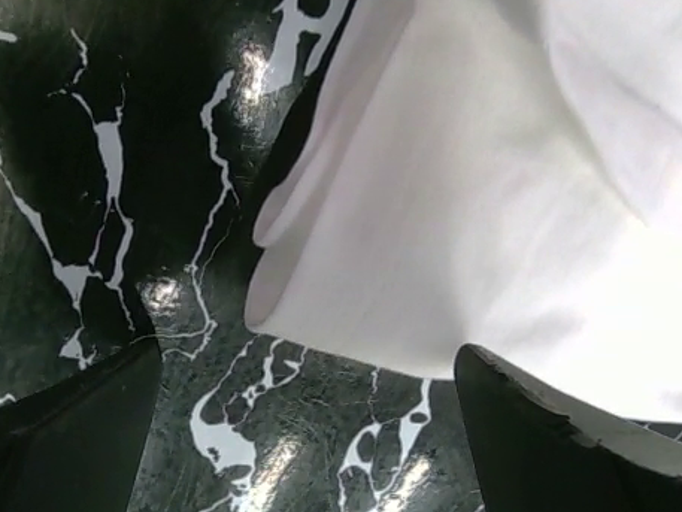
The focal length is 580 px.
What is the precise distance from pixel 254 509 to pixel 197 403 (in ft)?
0.171

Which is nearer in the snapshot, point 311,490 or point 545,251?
point 545,251

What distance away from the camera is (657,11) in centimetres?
14.6

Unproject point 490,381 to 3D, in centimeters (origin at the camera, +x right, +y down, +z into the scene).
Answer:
(3.1, 2.7, 12.3)

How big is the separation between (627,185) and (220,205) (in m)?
0.115

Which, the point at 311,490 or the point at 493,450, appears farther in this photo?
the point at 311,490

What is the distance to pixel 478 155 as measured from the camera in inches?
5.87

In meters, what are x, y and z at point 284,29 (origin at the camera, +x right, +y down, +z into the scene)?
(-0.012, -0.047, 0.122)

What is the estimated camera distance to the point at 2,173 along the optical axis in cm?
11.7

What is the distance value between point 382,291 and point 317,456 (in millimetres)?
64

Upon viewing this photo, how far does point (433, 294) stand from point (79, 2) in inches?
4.36

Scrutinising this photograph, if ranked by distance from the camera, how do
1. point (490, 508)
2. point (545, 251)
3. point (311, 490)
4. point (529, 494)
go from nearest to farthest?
point (529, 494) → point (490, 508) → point (545, 251) → point (311, 490)

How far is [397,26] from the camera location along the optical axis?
129 mm

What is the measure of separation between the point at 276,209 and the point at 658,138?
107 mm

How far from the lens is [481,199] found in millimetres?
156

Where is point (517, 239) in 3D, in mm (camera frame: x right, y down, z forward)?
(49, -4, 166)

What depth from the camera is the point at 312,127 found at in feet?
0.436

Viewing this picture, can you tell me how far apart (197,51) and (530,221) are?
99 millimetres

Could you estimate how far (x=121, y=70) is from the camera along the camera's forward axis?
11.6cm

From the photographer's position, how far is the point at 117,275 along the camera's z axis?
135 millimetres

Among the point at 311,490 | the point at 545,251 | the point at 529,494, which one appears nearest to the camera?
the point at 529,494

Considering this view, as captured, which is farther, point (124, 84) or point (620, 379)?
point (620, 379)

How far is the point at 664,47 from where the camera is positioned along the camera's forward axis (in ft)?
0.497
